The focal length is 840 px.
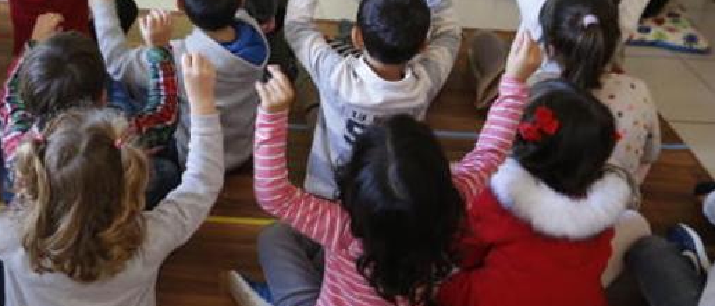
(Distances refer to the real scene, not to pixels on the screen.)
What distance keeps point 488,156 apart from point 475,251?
0.79 feet

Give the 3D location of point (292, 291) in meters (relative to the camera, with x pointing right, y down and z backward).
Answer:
(-0.16, 0.31, -1.98)

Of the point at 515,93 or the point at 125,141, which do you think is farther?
the point at 515,93

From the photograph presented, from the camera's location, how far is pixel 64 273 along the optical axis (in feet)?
4.70

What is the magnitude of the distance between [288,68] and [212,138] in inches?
50.3

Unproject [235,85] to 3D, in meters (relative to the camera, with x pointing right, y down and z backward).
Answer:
(-0.33, -0.18, -2.27)

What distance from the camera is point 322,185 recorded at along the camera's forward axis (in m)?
2.38

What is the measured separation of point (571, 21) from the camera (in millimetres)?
2302

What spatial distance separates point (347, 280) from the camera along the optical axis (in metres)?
1.71

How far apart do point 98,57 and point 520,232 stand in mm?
959

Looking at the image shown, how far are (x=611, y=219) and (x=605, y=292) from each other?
0.53 meters

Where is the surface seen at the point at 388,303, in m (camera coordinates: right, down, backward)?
(0.05, 0.29, -1.71)

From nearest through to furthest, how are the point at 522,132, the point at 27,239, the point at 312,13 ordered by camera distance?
the point at 27,239
the point at 522,132
the point at 312,13

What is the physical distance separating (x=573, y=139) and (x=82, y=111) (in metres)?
0.95

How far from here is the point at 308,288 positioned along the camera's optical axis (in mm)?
1977

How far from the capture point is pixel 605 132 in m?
1.80

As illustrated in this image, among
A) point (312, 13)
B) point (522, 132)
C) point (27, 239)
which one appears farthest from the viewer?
point (312, 13)

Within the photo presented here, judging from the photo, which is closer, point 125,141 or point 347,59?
point 125,141

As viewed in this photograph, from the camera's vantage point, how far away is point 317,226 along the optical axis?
5.44 ft

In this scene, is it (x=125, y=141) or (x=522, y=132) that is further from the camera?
(x=522, y=132)

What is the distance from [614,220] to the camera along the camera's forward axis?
6.16ft

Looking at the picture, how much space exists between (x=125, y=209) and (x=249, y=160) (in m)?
1.19

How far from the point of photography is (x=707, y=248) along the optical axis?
267 centimetres
